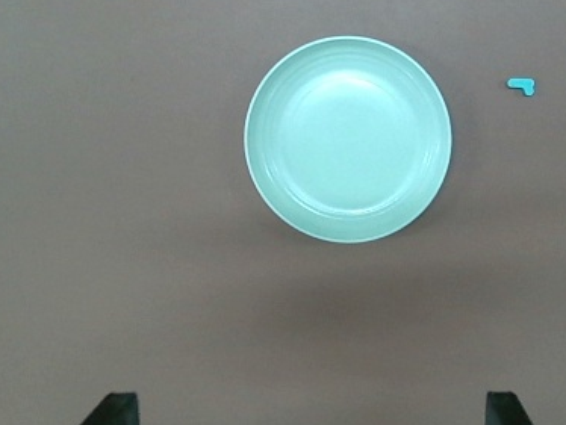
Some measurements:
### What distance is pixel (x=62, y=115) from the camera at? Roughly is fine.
61 centimeters, roughly.

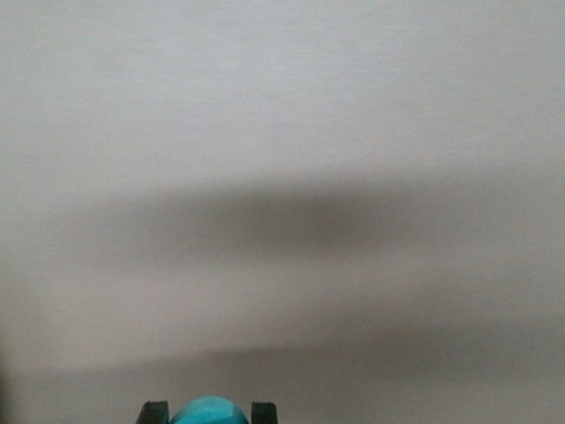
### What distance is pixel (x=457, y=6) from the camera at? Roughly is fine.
20 centimeters, roughly.

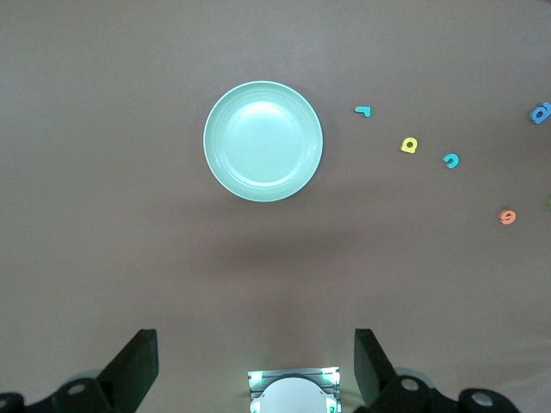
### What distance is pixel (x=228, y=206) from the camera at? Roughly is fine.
61 centimeters, roughly.

